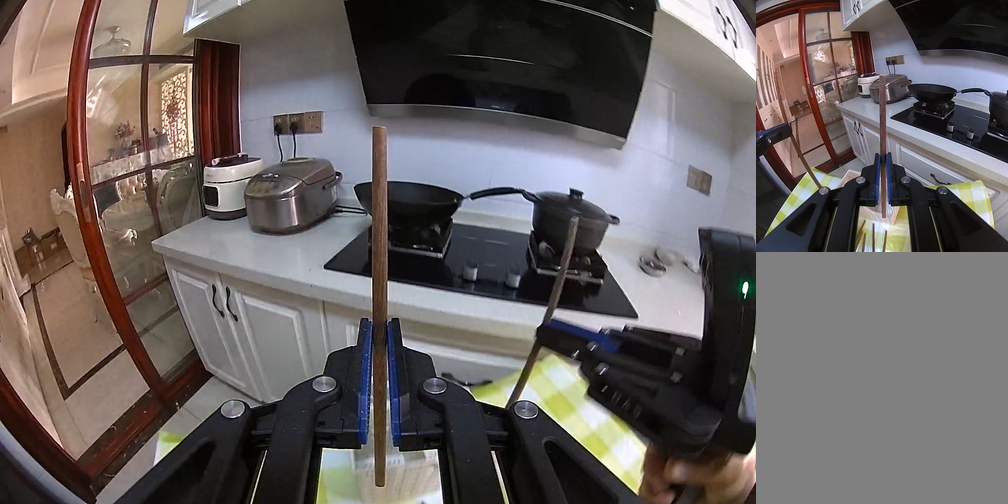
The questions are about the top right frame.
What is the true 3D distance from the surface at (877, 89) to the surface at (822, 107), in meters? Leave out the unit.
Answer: 0.758
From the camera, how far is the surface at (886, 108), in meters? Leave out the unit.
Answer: 0.868
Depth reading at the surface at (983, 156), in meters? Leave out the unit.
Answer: 0.309
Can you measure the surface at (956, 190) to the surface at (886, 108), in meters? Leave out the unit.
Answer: 0.694
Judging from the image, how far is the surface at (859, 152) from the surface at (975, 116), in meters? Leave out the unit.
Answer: 1.135
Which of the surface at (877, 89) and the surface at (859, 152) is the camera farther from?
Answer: surface at (859, 152)
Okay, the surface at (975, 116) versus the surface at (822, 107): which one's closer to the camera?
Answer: surface at (975, 116)
